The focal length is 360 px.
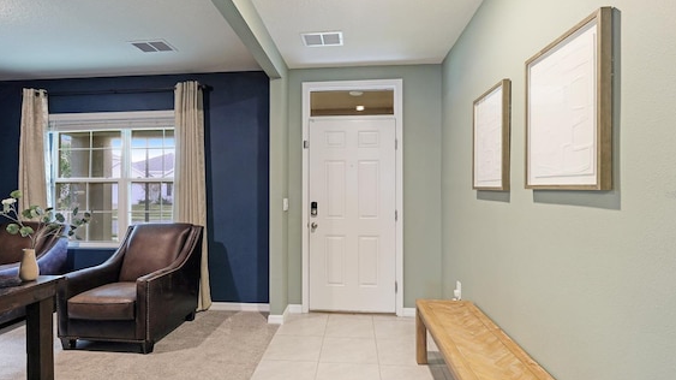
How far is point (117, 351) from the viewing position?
2.69 m

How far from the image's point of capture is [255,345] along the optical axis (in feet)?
9.40

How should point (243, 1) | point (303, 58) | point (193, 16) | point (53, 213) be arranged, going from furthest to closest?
point (53, 213) > point (303, 58) > point (193, 16) > point (243, 1)

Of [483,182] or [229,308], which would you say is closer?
[483,182]

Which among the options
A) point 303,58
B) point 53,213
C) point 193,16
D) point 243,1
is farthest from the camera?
point 53,213

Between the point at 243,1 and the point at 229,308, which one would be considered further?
the point at 229,308

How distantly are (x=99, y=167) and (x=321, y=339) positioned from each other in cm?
322

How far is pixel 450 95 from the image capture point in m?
3.26

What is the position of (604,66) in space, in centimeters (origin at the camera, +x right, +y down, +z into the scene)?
(87, -40, 122)

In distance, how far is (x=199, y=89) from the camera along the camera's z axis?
12.4ft

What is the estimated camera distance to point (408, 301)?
3.62 m

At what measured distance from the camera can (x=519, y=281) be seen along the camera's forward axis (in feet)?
6.20

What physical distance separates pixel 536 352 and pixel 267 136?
301cm

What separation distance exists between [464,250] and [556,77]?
1646 millimetres

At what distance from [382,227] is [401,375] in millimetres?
1515

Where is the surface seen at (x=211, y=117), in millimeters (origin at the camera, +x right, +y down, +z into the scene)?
(-1381, -792, 3860)

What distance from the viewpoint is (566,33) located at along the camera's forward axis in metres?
1.44

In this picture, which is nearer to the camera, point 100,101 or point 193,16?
point 193,16

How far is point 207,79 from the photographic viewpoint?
3871mm

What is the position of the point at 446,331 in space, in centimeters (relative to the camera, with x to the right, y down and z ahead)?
(62, 81, 208)

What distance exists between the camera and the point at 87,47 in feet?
10.5

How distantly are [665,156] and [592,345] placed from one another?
706 mm

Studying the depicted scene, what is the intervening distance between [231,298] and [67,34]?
2867 millimetres
